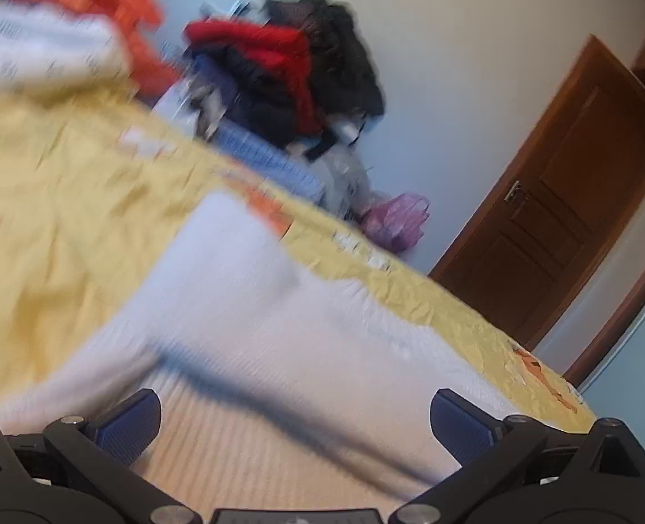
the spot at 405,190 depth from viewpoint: 228.3 cm.
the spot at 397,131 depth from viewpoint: 218.9 cm.
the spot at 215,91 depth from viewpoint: 71.6 cm.
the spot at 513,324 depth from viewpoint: 244.3 cm.
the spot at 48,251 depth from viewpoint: 20.2 cm.
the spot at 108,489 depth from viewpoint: 6.0 cm.
